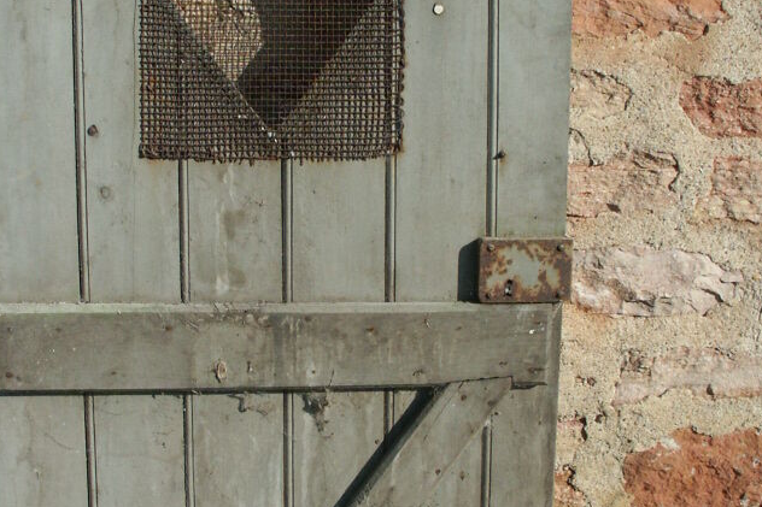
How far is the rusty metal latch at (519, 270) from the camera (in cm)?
162.1
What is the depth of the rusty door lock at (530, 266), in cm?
162.1
